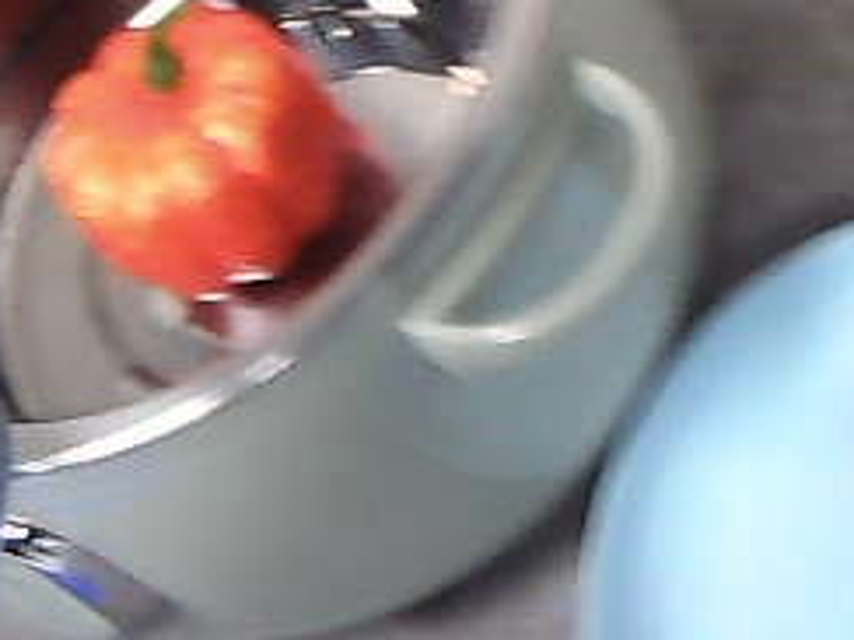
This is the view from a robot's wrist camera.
- Find the true width of the pumpkin.
- about 8.0 cm
- depth from camera for the pumpkin
- about 40.0 cm
